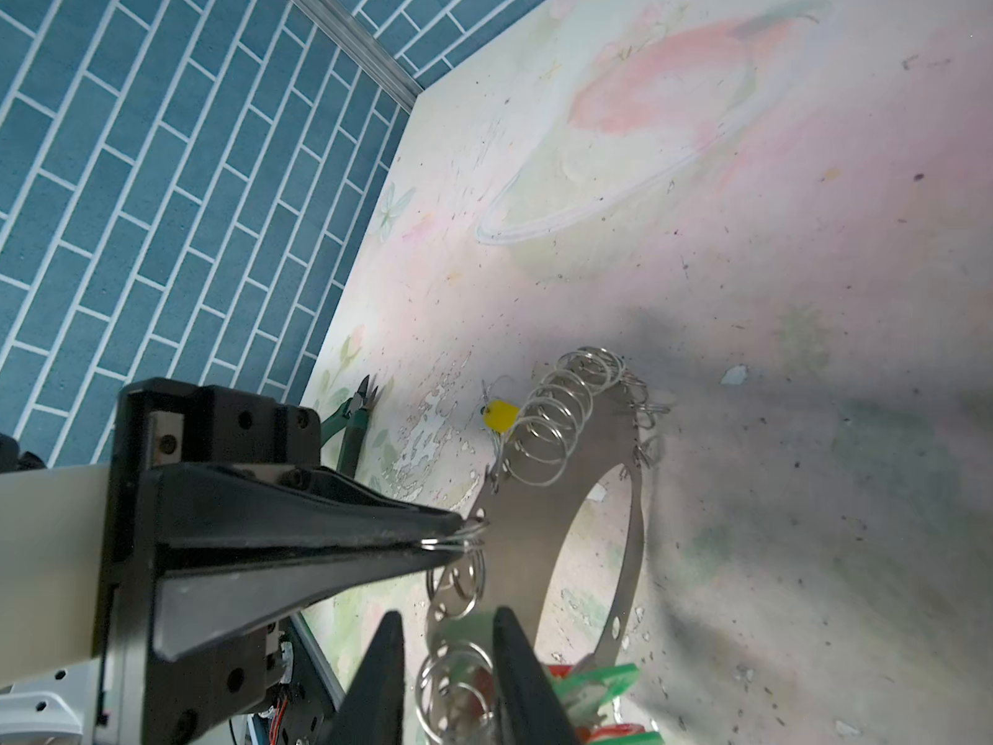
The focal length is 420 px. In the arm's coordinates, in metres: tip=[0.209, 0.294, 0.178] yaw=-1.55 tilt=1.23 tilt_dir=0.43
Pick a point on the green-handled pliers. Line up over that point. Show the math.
Green-handled pliers: pixel (350, 417)
Where the gripper would land: (712, 652)
Offset right in the picture ≈ -0.296 m
Offset up in the picture ≈ 0.226 m
Picture right, in the arm's axes = (cos(yaw), sin(yaw)) = (cos(-1.55), sin(-1.55)) = (0.021, -1.000)
Picture up, in the arm's axes = (-sin(yaw), cos(yaw)) = (1.000, 0.021)
Move = offset right × picture right + offset up × picture up = -0.296 × (0.021, -1.000) + 0.226 × (1.000, 0.021) = (0.220, 0.301) m
New position = tip + move = (0.209, 0.294) + (0.220, 0.301) = (0.429, 0.595) m
Distance to move = √(0.220² + 0.301²) = 0.373 m
Already lined up (within 0.02 m)? 0.373 ≥ 0.02, so no
